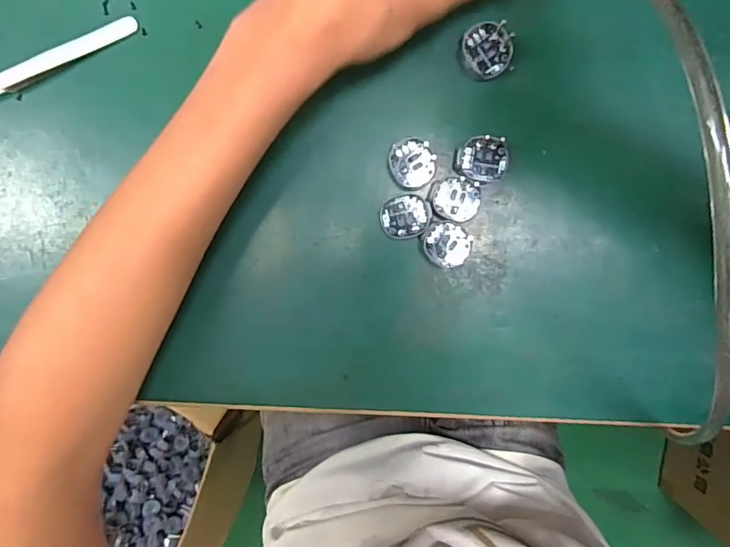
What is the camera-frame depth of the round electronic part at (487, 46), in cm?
27.1
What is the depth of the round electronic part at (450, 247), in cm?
28.1
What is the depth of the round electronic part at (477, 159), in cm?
27.6
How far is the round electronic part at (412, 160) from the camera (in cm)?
27.4
